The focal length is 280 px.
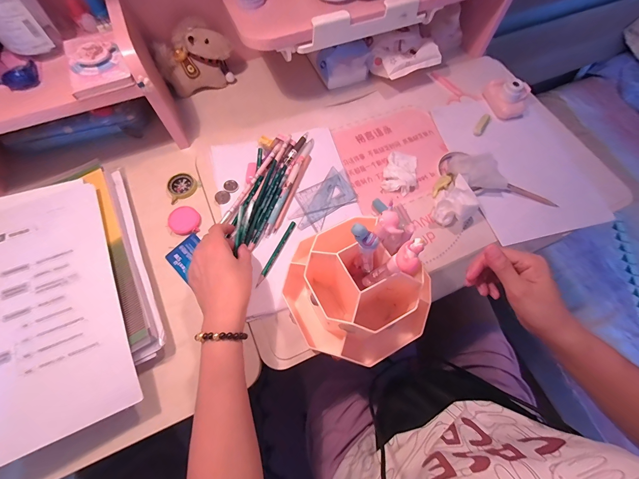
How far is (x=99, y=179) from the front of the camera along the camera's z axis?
1.363ft

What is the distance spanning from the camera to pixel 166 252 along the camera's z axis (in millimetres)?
420

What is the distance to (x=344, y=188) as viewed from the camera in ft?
1.534

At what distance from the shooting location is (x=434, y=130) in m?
0.528

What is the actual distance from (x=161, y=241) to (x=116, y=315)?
124 millimetres

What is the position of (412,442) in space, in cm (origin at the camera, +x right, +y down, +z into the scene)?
(11.7, 25.3, 35.4)

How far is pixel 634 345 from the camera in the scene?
70.5 cm

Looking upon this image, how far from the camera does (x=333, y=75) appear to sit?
536mm

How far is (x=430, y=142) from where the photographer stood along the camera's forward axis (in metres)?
0.516

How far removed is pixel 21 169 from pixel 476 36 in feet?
2.911

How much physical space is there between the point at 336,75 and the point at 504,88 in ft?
1.020

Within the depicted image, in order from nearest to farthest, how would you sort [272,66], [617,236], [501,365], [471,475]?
1. [471,475]
2. [501,365]
3. [272,66]
4. [617,236]

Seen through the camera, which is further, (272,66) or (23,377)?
(272,66)

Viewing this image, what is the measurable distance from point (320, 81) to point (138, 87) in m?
0.327

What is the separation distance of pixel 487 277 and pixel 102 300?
1.529ft

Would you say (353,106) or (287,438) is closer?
(353,106)

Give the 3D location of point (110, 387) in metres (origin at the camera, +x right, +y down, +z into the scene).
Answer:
(-0.230, 0.162, 0.311)

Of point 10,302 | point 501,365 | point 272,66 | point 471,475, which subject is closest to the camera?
point 471,475

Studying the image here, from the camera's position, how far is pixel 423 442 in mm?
350

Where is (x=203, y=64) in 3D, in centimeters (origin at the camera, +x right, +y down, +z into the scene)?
(-21.1, -31.9, 51.8)

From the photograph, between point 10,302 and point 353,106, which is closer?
point 10,302

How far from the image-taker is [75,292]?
343 mm

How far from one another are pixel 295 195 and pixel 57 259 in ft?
1.061
